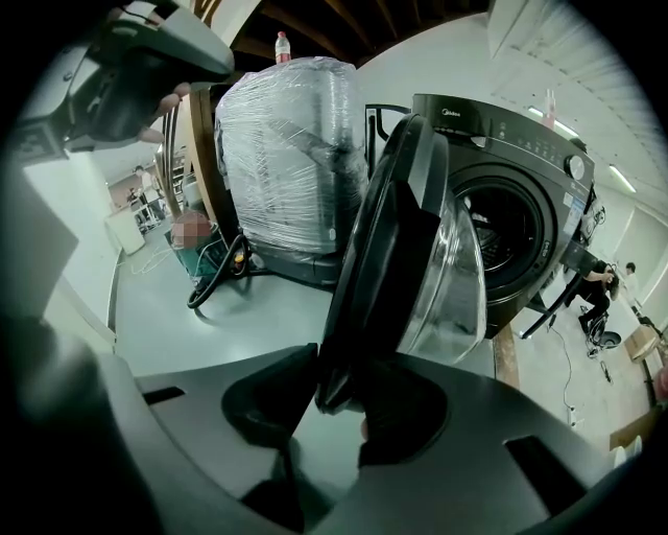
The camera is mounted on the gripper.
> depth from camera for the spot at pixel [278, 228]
The camera is 0.721 meters from the spot at pixel [278, 228].
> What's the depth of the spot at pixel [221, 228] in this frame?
Approximately 1.067 meters.
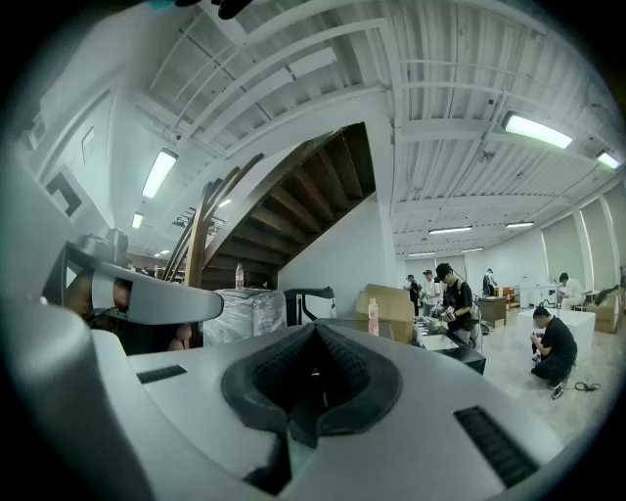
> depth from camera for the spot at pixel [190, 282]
The camera is 1.280 meters from the spot at pixel [190, 282].
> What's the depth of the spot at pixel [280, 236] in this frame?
Approximately 1.976 meters.
